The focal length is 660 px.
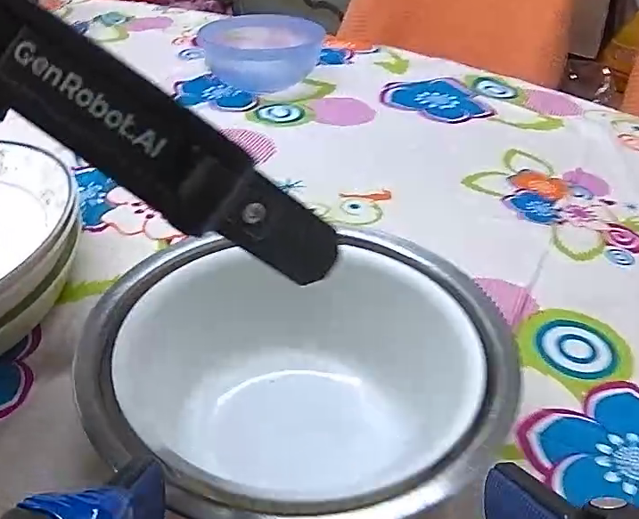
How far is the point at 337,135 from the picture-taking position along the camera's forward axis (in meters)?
0.455

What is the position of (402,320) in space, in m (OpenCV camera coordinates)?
(0.031, 0.022, 0.244)

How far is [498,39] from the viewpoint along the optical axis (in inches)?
36.78

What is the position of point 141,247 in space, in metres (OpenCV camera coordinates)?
(-0.092, -0.007, 0.338)

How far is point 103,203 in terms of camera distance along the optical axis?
37.4 centimetres

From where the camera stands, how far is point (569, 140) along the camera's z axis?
479 millimetres

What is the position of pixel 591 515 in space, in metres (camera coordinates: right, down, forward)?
(0.042, 0.040, 0.092)

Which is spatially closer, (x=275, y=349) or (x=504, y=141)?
(x=275, y=349)

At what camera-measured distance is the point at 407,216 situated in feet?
1.224

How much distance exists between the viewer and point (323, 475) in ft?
0.730

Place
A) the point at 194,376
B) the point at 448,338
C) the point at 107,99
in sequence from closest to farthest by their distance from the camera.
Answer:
the point at 107,99 → the point at 448,338 → the point at 194,376

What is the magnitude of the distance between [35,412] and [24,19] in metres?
0.178

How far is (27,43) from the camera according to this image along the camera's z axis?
114mm

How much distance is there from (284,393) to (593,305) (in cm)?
16.4

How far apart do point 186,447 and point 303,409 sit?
0.168ft

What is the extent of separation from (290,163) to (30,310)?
0.203 meters

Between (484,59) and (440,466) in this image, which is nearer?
(440,466)

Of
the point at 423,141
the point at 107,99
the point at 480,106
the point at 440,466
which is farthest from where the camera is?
the point at 480,106

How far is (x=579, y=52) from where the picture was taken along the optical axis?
1.175m

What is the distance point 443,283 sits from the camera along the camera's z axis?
24.5cm

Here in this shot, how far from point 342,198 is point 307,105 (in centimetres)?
14.2

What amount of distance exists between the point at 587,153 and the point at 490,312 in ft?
0.931

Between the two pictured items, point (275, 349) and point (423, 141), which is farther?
point (423, 141)
